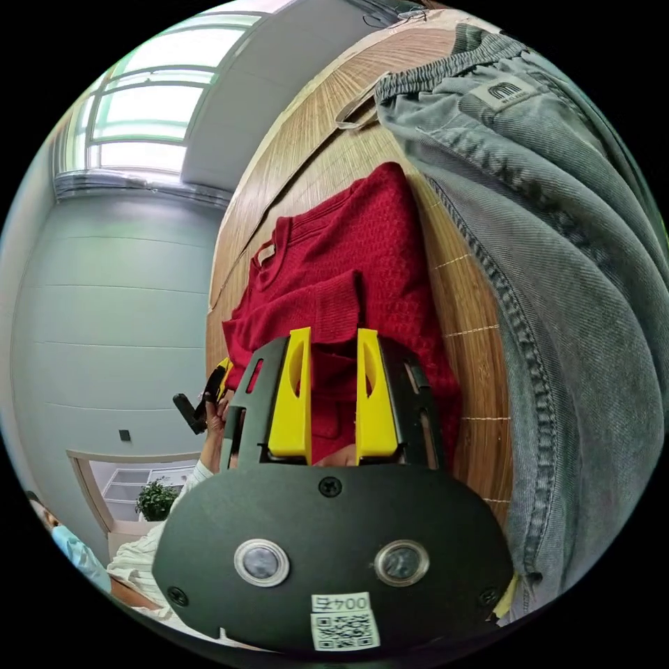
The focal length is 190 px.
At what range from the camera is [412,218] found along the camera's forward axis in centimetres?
13.9

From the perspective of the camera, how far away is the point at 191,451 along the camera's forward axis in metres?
1.399

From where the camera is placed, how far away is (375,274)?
16.3cm

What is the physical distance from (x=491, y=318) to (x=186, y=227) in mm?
2638

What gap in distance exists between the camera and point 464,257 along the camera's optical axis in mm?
123

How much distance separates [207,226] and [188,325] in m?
1.190

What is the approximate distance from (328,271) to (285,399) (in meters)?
0.184

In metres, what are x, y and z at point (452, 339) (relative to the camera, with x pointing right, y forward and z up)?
(0.088, 0.133, 0.002)

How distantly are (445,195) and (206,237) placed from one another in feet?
8.210

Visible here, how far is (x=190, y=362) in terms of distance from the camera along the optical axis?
156.3cm

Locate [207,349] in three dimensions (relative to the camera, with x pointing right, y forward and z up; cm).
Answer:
(-83.6, 110.8, -4.8)

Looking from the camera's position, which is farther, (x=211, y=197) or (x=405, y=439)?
(x=211, y=197)

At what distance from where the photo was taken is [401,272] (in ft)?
0.464

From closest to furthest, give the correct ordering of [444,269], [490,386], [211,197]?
[490,386], [444,269], [211,197]

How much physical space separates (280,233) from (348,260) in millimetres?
199

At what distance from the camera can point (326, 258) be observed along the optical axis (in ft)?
0.750

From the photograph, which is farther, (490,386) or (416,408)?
(490,386)

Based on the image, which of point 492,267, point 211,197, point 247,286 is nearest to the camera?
point 492,267

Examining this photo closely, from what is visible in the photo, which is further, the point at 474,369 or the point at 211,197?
the point at 211,197

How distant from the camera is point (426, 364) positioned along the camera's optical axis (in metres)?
0.127

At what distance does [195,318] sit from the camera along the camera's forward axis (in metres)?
1.642

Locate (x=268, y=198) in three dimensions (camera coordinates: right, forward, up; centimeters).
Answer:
(-18.5, 43.3, 39.3)

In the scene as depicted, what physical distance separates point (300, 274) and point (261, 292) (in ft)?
0.526
